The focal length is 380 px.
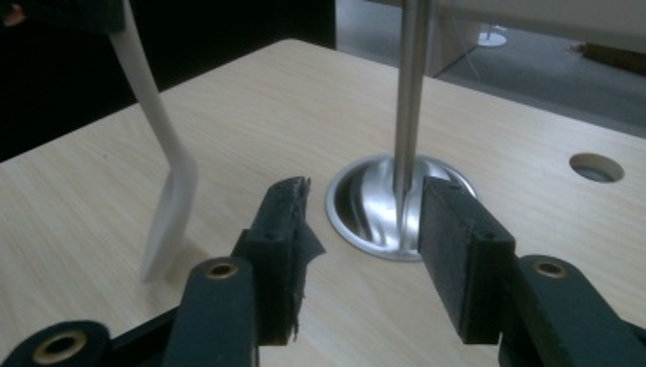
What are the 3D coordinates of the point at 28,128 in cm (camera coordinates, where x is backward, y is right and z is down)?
(-106.1, -81.9, -15.4)

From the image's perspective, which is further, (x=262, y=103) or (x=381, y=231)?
(x=262, y=103)

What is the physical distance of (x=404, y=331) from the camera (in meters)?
0.27

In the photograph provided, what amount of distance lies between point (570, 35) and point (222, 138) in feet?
4.54

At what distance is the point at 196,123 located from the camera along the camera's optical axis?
0.50m

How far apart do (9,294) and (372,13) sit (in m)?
2.30

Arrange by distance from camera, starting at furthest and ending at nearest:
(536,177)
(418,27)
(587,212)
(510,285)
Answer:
(536,177) > (587,212) > (418,27) > (510,285)

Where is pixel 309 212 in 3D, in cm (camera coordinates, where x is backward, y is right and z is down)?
(-36.6, -1.2, 2.8)

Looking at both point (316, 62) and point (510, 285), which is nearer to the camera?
point (510, 285)

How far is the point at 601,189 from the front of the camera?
359 mm

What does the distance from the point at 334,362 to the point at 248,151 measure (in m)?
0.27

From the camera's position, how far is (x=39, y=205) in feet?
1.32

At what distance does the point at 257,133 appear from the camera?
0.47 meters

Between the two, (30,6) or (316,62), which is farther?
(316,62)

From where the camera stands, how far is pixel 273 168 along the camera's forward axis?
1.380 feet

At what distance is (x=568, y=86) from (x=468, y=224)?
6.224 feet

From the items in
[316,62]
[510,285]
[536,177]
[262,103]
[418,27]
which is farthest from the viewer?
[316,62]

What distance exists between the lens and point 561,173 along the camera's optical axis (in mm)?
380

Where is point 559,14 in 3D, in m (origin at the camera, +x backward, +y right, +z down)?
(-1.301, 0.828, -0.590)

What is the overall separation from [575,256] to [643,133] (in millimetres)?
1420

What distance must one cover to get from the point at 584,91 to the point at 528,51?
42.7 cm

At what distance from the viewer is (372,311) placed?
0.28m

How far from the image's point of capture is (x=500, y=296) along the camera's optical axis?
73 millimetres
